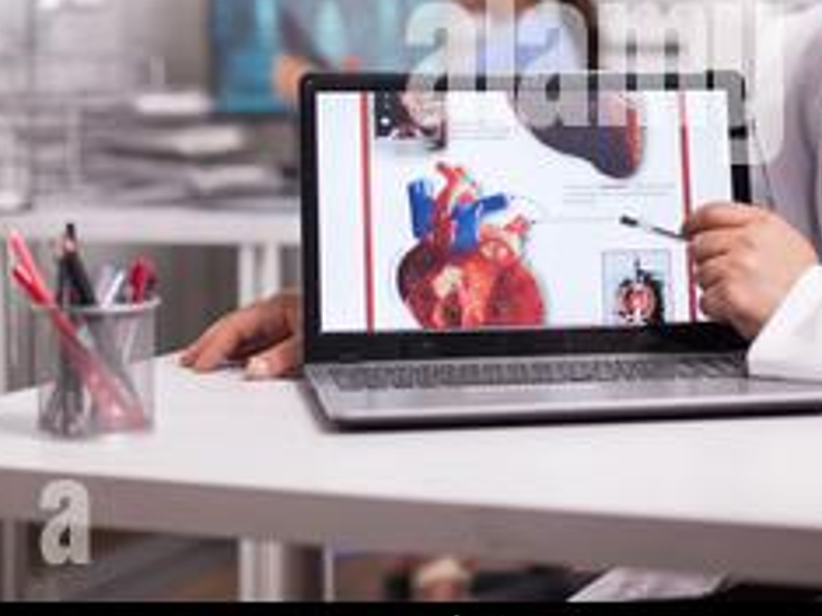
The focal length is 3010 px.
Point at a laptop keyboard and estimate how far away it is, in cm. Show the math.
Location: (533, 372)
Edge pixels: (330, 376), (746, 369)
Span in the image = sqrt((746 - 330)^2 + (376 - 369)^2) = 416 px
Physical span: about 34.5 cm
Depth = focal length * physical span / span in the image = 3010 * 34.5 / 416 = 249.6 cm
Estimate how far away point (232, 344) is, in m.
2.615
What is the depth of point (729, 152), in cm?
262.1
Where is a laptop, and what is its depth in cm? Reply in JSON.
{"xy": [519, 250], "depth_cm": 255.5}
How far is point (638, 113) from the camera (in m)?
2.615
